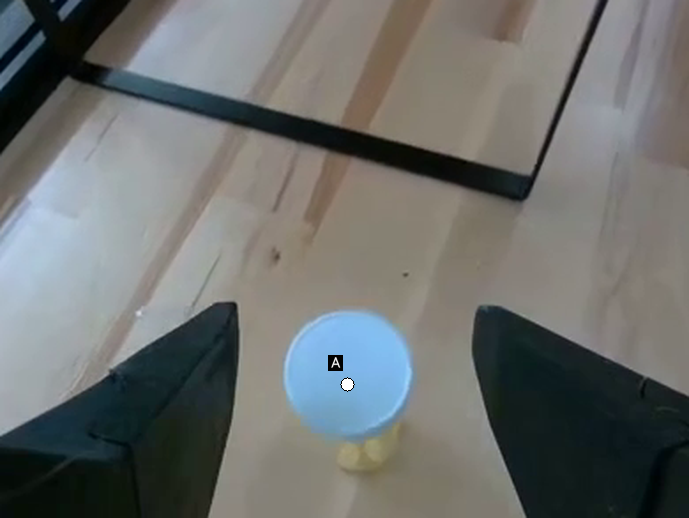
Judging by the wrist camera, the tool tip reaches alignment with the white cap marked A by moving down.
